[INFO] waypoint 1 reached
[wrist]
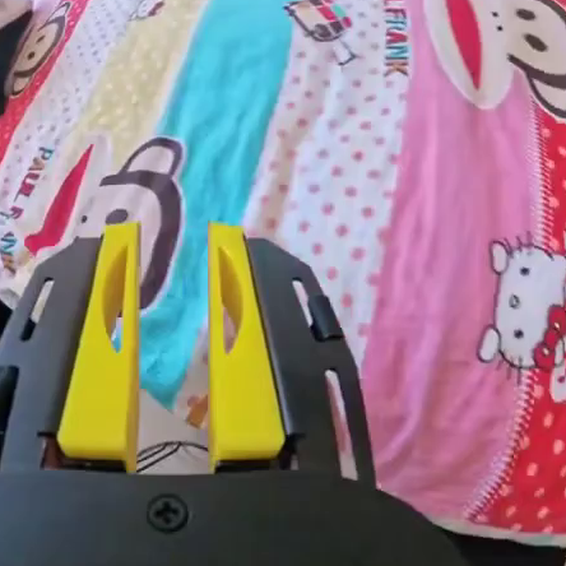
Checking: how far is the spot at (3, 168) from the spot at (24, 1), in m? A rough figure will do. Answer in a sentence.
The 3D distance between the spot at (3, 168) and the spot at (24, 1) comes to 0.44 m.
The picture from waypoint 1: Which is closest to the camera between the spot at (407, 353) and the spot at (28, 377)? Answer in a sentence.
Between the spot at (407, 353) and the spot at (28, 377), the one more in the foreground is the spot at (28, 377).
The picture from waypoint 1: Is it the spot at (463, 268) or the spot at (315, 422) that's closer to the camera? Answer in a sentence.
Between the spot at (315, 422) and the spot at (463, 268), the nearer to the camera turns out to be the spot at (315, 422).
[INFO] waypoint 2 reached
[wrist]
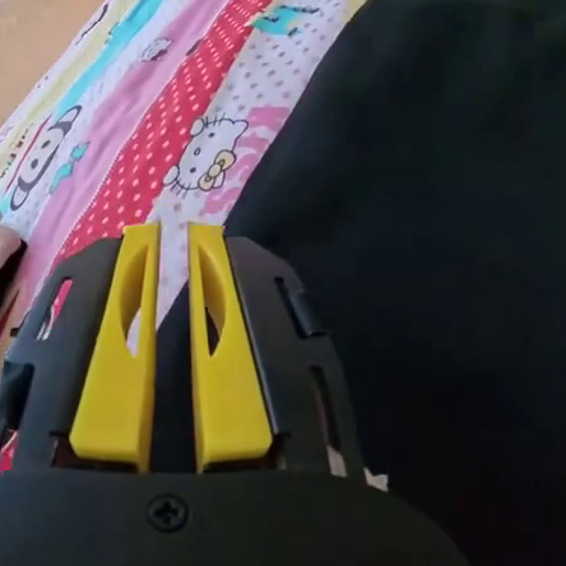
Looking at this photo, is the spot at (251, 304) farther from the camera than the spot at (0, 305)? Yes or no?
no
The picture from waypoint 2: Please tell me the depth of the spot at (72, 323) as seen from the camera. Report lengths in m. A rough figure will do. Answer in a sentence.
The z-distance from the camera to the spot at (72, 323) is 0.07 m.
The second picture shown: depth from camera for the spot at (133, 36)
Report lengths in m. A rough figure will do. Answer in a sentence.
The picture puts the spot at (133, 36) at a depth of 0.55 m.
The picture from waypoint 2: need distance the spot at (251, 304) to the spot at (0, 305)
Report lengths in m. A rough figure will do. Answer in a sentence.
The distance from the spot at (251, 304) to the spot at (0, 305) is 0.44 m.
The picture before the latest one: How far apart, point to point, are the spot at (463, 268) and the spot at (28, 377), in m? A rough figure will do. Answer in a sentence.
distance from the spot at (463, 268) to the spot at (28, 377) is roughly 0.25 m
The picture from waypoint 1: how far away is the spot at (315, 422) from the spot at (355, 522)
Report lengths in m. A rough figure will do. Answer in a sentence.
The estimated distance from the spot at (315, 422) to the spot at (355, 522) is 0.02 m.
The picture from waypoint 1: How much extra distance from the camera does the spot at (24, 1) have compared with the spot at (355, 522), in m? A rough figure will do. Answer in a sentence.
From the viewpoint, the spot at (24, 1) is farther than the spot at (355, 522) by approximately 0.37 m.
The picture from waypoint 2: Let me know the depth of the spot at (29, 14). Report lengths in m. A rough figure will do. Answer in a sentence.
Looking through the camera, the spot at (29, 14) is about 0.84 m away.
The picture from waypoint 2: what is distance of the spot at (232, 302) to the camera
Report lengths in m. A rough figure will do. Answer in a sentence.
In camera coordinates, the spot at (232, 302) has a depth of 0.09 m.
